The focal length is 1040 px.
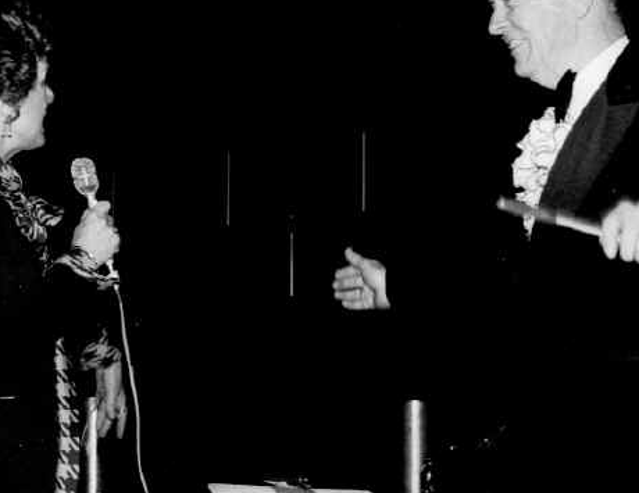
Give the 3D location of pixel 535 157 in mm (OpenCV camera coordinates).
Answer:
(379, -156, 1816)

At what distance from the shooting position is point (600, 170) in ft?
4.98

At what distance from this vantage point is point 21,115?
5.80ft

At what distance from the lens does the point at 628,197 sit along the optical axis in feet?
4.77

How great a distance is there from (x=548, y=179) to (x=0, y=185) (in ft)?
2.86

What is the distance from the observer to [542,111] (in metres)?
1.90

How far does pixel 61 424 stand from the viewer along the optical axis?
168 cm

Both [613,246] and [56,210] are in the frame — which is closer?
[613,246]

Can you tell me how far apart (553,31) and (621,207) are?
16.2 inches

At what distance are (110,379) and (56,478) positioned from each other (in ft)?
1.60

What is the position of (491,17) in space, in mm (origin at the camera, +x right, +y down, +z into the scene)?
(332, -443, 2002)

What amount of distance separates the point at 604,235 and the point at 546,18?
1.64ft

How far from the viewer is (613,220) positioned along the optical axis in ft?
4.54

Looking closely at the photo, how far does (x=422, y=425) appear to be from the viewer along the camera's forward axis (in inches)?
93.3

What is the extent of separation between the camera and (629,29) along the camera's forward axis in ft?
5.53

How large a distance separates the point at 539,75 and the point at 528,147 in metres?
0.14

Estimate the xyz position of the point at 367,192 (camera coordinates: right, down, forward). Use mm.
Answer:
(106, -119, 2284)

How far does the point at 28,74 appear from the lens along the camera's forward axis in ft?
5.77

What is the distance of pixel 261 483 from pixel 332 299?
0.48m
